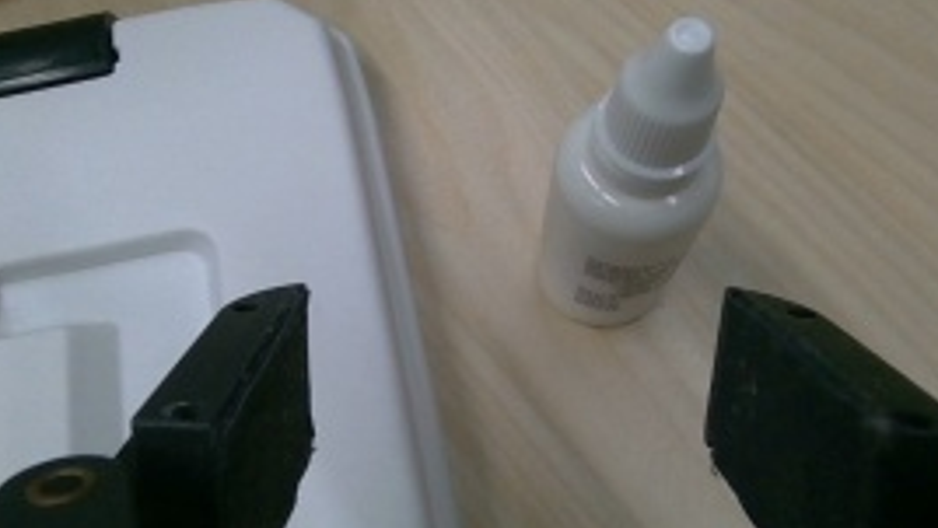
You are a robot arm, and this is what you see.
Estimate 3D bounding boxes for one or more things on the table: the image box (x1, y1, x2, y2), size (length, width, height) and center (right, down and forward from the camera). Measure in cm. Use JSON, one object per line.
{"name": "white dropper bottle", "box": [539, 17, 724, 325], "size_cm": [2.8, 2.0, 8.6], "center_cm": [2.8, -0.8, 14.5]}

